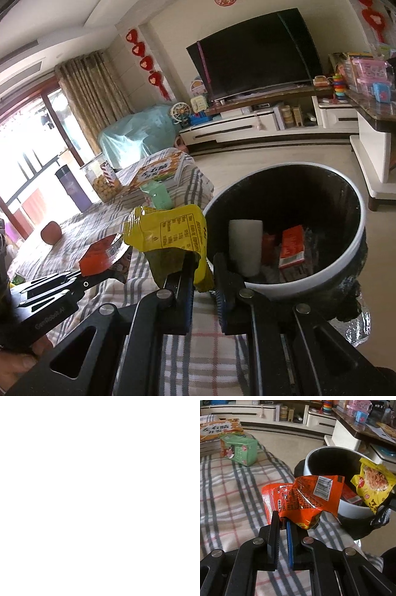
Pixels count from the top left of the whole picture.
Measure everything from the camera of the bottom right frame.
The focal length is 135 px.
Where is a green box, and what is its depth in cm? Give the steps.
Pixel: (239, 449)
Edges: (235, 461), (241, 436)
Size in the image = √((241 − 235)² + (461 − 436)²) = 26 px
True size ≈ 5.4 cm
Depth = focal length × true size ÷ size in the image = 135 × 5.4 ÷ 26 = 28.0 cm
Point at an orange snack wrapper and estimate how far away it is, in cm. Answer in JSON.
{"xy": [306, 498], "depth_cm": 10.9}
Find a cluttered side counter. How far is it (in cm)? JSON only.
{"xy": [385, 426], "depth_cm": 93.2}
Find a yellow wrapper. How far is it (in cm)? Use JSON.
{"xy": [374, 483], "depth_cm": 12.4}
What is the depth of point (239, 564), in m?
0.058
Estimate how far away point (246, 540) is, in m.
0.156
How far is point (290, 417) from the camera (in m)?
1.616
